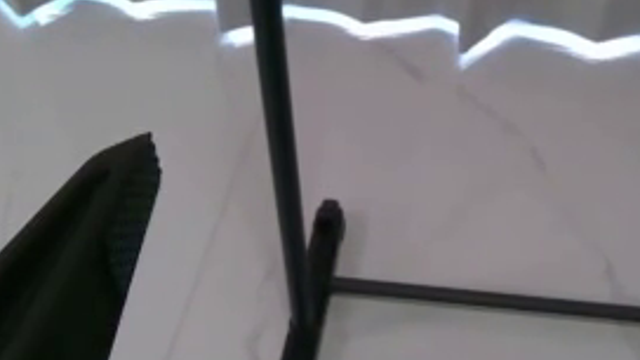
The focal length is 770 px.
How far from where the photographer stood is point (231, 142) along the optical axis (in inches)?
46.17

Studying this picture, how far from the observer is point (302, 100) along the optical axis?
48.38 inches

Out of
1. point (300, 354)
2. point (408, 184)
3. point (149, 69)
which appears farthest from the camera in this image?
point (149, 69)

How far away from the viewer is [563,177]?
109.1cm

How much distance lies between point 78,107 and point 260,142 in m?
0.307

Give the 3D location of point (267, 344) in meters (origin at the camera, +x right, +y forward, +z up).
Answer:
(-0.059, 0.912, -0.196)

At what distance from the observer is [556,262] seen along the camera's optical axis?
38.57 inches

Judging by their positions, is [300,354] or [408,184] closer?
[300,354]

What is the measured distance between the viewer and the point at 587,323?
0.905 meters

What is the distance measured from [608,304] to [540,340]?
10.2 centimetres

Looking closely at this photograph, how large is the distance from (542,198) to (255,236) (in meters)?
0.406

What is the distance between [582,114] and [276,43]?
0.760m

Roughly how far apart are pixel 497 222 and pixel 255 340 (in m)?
0.368

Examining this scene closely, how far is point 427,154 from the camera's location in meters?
1.140

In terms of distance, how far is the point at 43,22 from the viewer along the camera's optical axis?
140.6 centimetres

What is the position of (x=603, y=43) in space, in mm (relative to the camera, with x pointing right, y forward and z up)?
(494, 1279, 237)

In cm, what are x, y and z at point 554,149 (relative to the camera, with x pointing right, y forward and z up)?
(36.0, 113.4, 4.6)

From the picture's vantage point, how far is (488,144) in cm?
114.8

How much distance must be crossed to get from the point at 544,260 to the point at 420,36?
1.710 feet

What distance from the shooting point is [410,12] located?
1.326m

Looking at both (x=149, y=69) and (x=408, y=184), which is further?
(x=149, y=69)

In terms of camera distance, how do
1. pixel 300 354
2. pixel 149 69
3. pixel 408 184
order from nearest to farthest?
pixel 300 354 → pixel 408 184 → pixel 149 69
